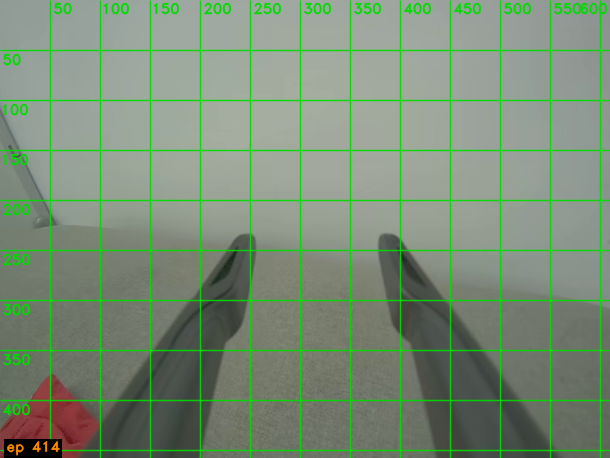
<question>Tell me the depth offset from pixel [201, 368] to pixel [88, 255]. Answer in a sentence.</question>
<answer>Measured from the camera, pixel [88, 255] sits behind pixel [201, 368] by 466 mm.</answer>
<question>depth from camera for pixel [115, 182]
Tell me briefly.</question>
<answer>The scene depth at pixel [115, 182] is 820 mm.</answer>
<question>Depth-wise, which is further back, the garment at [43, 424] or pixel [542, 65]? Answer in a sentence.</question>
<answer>Of the garment at [43, 424] and pixel [542, 65], the one sitting further away is pixel [542, 65].</answer>
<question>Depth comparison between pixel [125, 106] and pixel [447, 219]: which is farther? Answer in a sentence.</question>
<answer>Of pixel [125, 106] and pixel [447, 219], the more remote from the camera is pixel [125, 106].</answer>
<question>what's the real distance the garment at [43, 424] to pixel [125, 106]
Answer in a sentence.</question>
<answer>The 3D distance between the garment at [43, 424] and pixel [125, 106] comes to 646 mm.</answer>
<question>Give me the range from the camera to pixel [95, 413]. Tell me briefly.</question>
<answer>The distance from the camera to pixel [95, 413] is 286 mm.</answer>
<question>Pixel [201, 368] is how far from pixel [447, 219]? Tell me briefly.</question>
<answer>The estimated distance from pixel [201, 368] to pixel [447, 219] is 584 mm.</answer>
